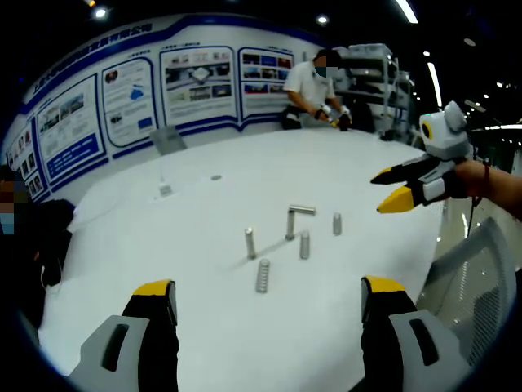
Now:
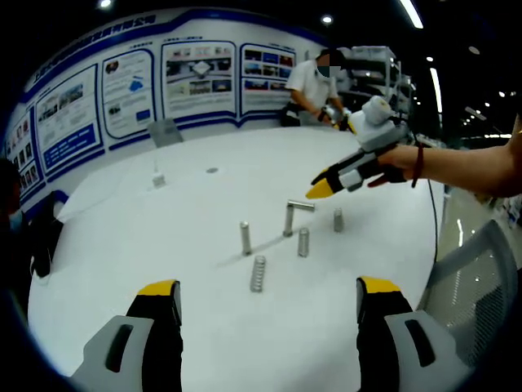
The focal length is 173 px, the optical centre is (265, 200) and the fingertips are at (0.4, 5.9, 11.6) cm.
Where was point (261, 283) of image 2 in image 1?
[266, 284]
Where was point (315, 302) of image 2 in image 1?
[317, 301]
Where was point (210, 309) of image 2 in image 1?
[218, 310]
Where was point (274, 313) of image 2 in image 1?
[278, 312]
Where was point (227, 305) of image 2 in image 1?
[234, 306]
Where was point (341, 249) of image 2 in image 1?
[341, 250]
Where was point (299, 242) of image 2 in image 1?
[301, 246]
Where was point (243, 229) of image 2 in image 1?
[247, 235]
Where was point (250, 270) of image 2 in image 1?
[255, 273]
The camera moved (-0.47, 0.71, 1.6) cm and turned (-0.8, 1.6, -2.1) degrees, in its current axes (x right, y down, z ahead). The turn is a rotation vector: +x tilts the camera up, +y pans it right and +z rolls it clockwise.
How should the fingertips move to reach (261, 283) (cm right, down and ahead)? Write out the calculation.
Match in image 1: (266, 284)
Lens distortion: small
With the camera's turn undone = (266, 284) rotated by (0.8, -1.6, 2.1) degrees = (258, 281)
Disparity in x = 258 - 261 = -3 px, too small to triangulate
Depth by eye ≈ 21.1 cm
Right of the camera ≈ -0.5 cm
Down from the camera ≈ 11.0 cm
Offset = (right, down, depth) - fingertips = (-0.5, 11.0, 21.1) - (0.4, 5.9, 11.6) = (-0.9, 5.1, 9.5) cm
Between the fingers? no
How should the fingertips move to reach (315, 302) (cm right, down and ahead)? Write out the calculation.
Match in image 1: (317, 301)
Lens distortion: too large to triangulate
Depth by eye ≈ 18.4 cm
Right of the camera ≈ 6.3 cm
Down from the camera ≈ 12.9 cm
Offset = (right, down, depth) - fingertips = (6.3, 12.9, 18.4) - (0.4, 5.9, 11.6) = (5.9, 7.0, 6.8) cm
Between the fingers? no
